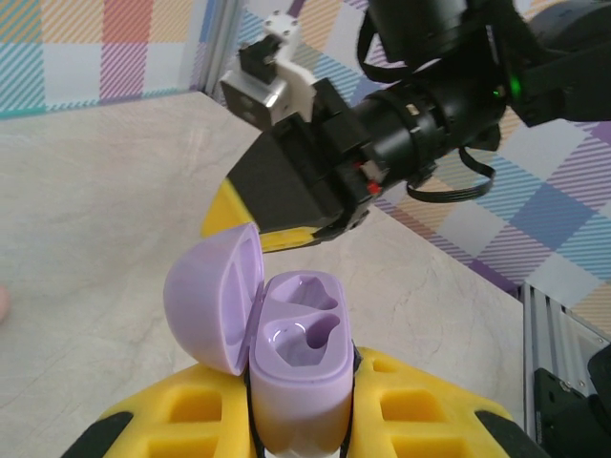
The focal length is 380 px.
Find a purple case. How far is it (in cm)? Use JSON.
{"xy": [289, 326], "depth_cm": 7.8}
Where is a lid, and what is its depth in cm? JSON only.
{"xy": [213, 288], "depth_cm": 6.4}
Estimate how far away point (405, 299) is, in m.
0.50
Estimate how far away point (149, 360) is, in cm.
30.8
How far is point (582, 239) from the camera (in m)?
0.60
